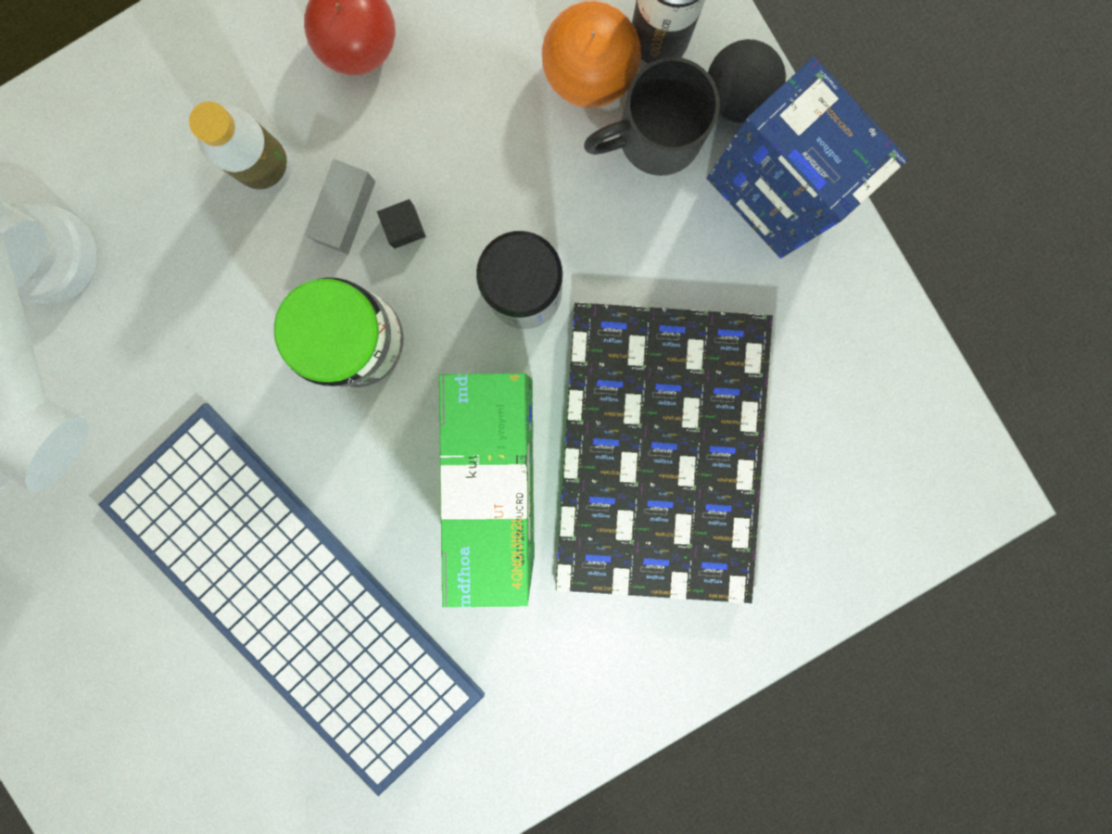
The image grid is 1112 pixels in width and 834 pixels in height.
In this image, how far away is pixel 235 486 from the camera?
0.79 m

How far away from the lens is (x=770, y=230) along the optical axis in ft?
2.51

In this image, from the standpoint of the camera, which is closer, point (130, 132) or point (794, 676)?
point (130, 132)

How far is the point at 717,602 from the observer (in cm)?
81.0

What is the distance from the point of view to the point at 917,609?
1.47 metres

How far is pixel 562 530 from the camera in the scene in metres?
0.78

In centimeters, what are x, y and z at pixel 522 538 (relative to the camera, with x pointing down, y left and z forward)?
(8.3, 2.3, 61.8)

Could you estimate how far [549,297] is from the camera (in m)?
0.68

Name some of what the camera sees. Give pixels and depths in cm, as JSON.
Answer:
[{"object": "block", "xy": [401, 223], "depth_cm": 77.6}, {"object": "box", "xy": [803, 160], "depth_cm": 62.9}]

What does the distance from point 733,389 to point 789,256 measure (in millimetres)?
134

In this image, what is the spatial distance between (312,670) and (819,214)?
1.862 ft

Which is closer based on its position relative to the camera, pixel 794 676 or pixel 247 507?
pixel 247 507

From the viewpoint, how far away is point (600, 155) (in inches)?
31.57

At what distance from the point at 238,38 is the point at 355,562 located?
0.47 meters

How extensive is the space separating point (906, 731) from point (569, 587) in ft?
3.15

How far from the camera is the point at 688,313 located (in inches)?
30.61

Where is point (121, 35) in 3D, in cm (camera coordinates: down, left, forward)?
(-33.7, 38.4, 80.0)

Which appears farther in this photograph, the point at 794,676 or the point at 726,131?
the point at 794,676
